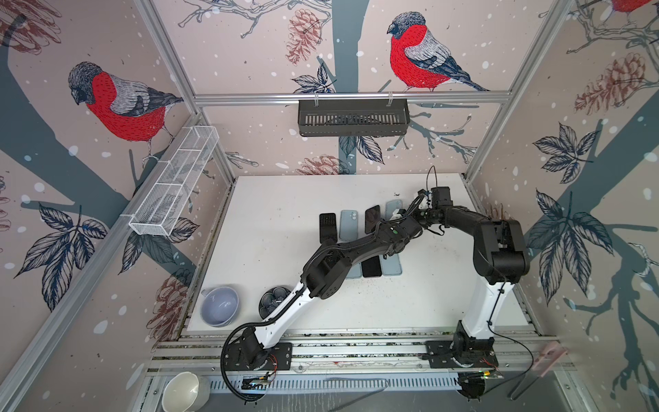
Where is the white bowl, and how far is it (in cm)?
(186, 391), 68.5 cm
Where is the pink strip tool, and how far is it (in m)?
(553, 352), 0.751 m
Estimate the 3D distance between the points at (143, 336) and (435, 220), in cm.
95.7
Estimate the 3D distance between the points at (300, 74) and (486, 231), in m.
0.804
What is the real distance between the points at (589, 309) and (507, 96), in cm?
74.4
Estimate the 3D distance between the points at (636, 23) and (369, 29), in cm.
64.4
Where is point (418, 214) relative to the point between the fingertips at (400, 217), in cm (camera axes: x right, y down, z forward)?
4.2, -2.0, -9.9
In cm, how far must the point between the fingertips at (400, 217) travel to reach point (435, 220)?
20.9
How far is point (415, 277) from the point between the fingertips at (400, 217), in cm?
24.0
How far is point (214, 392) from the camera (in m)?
0.694
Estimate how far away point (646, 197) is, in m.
0.532
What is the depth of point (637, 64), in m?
0.549
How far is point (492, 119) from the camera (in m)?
1.048
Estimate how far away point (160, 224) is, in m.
0.637
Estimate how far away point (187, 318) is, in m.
0.838
